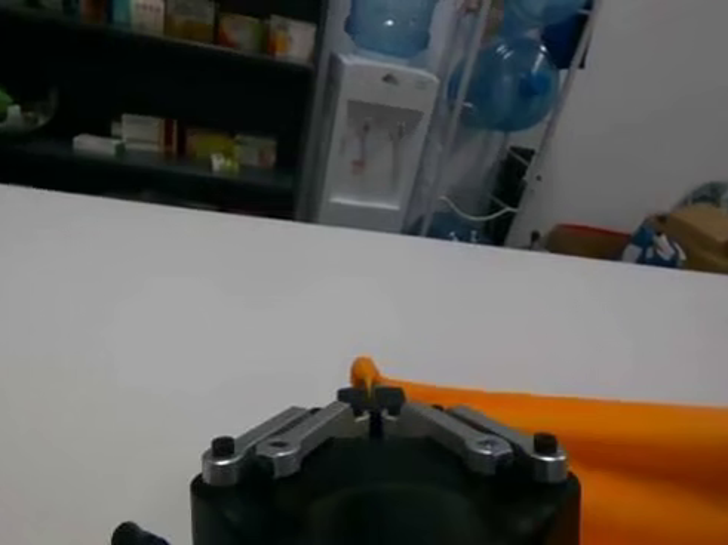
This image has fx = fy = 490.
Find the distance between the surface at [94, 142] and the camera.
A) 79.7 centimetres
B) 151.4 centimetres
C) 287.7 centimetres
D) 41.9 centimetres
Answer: B) 151.4 centimetres
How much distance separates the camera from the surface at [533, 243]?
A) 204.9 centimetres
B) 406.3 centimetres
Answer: A) 204.9 centimetres
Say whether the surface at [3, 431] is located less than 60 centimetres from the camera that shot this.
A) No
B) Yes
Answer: B) Yes
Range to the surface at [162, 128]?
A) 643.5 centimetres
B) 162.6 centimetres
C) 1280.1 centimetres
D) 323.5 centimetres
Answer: B) 162.6 centimetres
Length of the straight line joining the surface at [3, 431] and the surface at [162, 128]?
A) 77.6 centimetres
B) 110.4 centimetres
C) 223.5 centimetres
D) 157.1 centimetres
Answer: D) 157.1 centimetres
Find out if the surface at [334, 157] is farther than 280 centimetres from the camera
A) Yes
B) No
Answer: B) No
